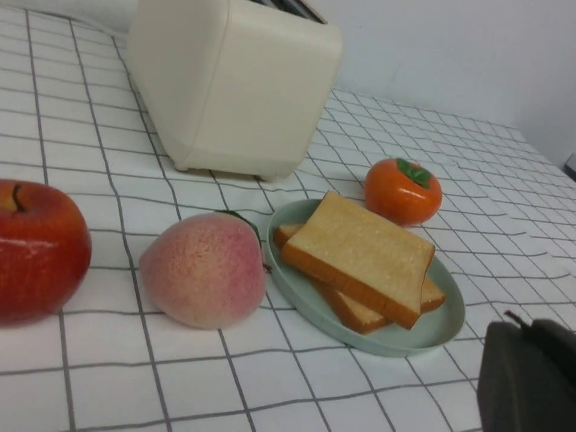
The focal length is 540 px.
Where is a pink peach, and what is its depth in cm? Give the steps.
Pixel: (201, 270)
Edges: (150, 296), (260, 249)
Apparent size = sqrt((260 - 150)^2 + (296 - 249)^2) = 120 px
True size ≈ 7.3 cm
Depth = focal length * true size / apparent size = 540 * 7.3 / 120 = 32.9 cm
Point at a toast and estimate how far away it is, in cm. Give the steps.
Pixel: (350, 249)
Edges: (303, 225), (421, 287)
Apparent size = sqrt((421 - 303)^2 + (287 - 225)^2) = 133 px
True size ≈ 10.8 cm
Depth = focal length * true size / apparent size = 540 * 10.8 / 133 = 43.8 cm
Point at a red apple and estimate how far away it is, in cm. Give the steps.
Pixel: (6, 233)
Edges: (8, 179), (8, 325)
Apparent size = 325 - 179 = 146 px
True size ≈ 7.4 cm
Depth = focal length * true size / apparent size = 540 * 7.4 / 146 = 27.4 cm
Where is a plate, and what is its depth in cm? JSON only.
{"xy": [393, 341], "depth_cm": 42.4}
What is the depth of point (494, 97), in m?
1.050
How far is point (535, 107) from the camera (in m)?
1.110
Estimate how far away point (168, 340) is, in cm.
33.4
